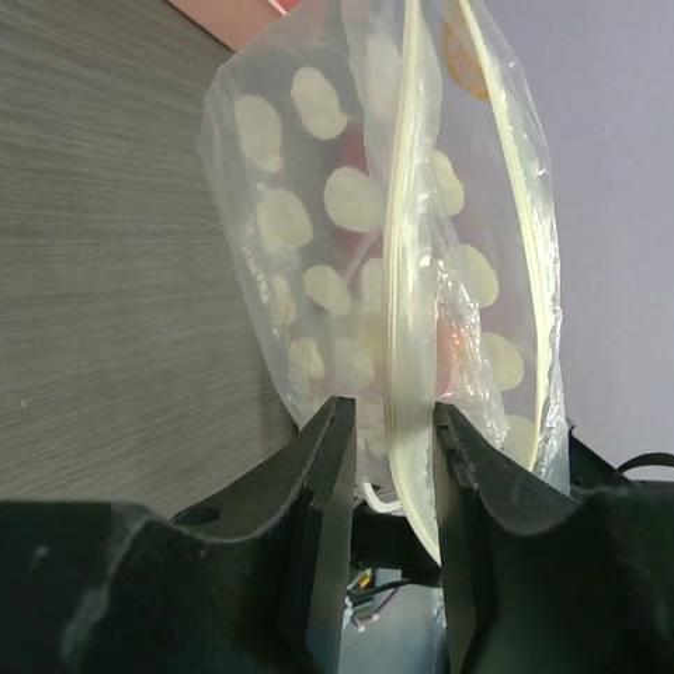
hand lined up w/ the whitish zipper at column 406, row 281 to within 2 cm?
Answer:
Nope.
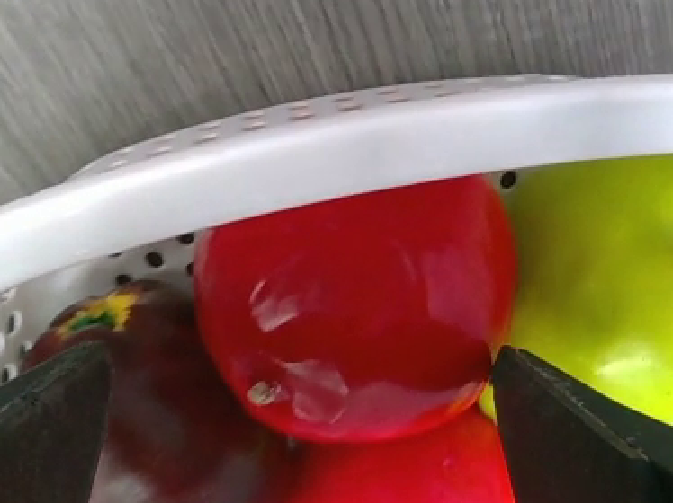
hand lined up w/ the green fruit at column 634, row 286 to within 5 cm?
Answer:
Nope.
